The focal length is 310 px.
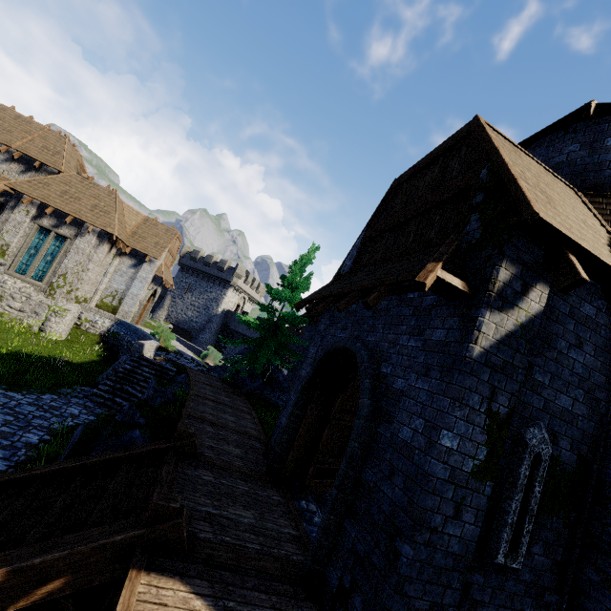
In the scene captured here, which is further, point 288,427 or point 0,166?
point 0,166

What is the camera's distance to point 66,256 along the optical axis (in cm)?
2056

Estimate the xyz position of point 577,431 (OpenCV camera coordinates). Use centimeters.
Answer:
(410, 189, 461)

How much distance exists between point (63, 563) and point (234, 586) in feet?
7.06

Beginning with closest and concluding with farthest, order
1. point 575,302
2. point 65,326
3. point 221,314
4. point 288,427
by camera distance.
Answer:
point 575,302 → point 288,427 → point 65,326 → point 221,314

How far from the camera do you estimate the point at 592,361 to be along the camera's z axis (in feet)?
15.7

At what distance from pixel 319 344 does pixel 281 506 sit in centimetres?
412

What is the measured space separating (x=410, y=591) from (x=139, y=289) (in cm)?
2586

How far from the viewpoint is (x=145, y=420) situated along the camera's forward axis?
27.1 ft

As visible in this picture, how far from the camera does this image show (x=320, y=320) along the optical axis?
9.83 meters

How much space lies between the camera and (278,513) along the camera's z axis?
6.31m

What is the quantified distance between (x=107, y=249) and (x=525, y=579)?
26.4 meters

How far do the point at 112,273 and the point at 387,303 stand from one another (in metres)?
24.6

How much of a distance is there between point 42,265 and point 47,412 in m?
14.6

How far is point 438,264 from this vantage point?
4.03m

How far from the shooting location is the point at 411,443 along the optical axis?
4.08 metres

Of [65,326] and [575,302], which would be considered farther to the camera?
[65,326]

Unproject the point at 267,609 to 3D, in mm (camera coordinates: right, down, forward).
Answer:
(-485, 3907, 3926)

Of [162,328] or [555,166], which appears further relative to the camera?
[162,328]

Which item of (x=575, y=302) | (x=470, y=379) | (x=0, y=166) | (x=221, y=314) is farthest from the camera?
(x=221, y=314)

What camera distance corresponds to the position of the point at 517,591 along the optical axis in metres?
4.15

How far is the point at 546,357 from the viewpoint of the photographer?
177 inches

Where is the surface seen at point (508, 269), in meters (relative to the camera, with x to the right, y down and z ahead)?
(2.72, -0.48, 4.09)
